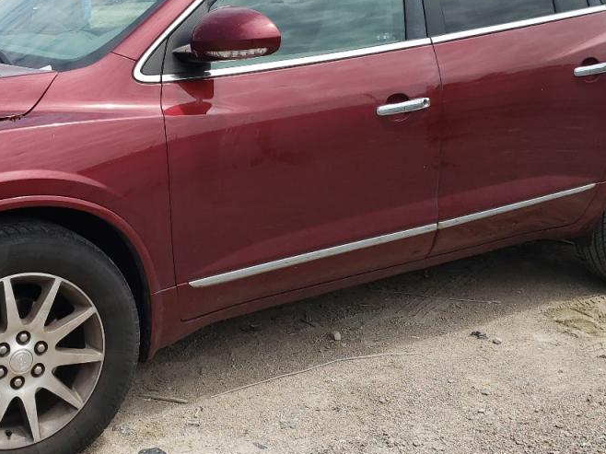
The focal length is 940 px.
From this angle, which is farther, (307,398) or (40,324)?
(307,398)

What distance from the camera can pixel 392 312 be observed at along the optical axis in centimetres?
444

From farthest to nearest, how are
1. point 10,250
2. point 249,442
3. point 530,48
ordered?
point 530,48
point 249,442
point 10,250

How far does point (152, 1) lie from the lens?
327 cm

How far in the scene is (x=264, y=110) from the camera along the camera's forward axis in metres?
3.28

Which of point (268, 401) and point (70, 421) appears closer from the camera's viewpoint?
point (70, 421)

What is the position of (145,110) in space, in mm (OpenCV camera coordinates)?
(-517, -386, 3060)

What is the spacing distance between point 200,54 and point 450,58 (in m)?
1.14

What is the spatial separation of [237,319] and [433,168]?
3.97 feet

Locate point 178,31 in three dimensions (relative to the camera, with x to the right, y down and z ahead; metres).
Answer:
(-0.43, -0.67, 3.18)

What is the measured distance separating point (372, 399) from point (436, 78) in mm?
1247

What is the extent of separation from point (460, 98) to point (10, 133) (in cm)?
179

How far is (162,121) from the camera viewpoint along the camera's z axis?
3083mm

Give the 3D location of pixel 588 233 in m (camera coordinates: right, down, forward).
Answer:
(1.33, 0.03, 4.58)

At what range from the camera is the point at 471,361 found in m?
3.97

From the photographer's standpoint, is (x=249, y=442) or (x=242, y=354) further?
(x=242, y=354)

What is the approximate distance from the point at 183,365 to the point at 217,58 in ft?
4.63

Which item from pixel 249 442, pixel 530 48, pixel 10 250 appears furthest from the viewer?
pixel 530 48

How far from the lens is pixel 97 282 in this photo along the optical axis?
9.78ft

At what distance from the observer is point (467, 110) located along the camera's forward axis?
149 inches

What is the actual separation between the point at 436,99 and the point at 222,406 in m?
1.42

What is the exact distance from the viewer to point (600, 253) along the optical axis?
4.61 meters

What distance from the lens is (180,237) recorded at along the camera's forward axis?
3.19 meters
